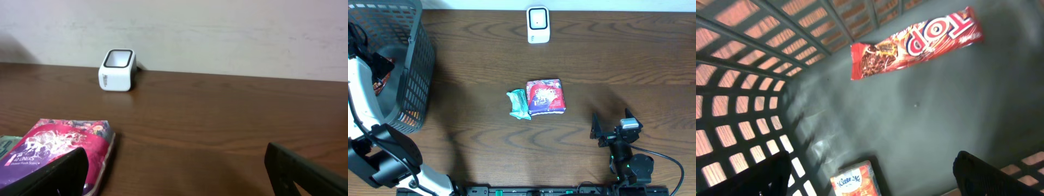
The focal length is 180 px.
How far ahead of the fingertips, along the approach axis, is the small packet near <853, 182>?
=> Roughly 8.3 cm.
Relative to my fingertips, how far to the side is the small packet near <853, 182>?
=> Probably 2.1 cm to the left.
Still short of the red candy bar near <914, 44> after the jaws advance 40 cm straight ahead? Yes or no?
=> No.
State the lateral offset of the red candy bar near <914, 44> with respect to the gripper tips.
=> About 5.6 cm to the right, I think.
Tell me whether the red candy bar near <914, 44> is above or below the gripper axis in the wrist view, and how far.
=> Move 3.4 cm up.
